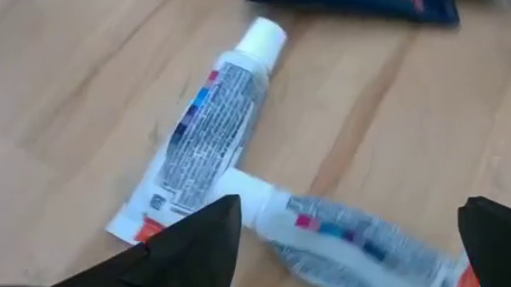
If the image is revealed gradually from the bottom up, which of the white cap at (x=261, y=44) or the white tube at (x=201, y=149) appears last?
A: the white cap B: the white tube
A

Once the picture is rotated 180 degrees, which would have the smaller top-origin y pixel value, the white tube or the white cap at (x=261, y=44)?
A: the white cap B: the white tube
B

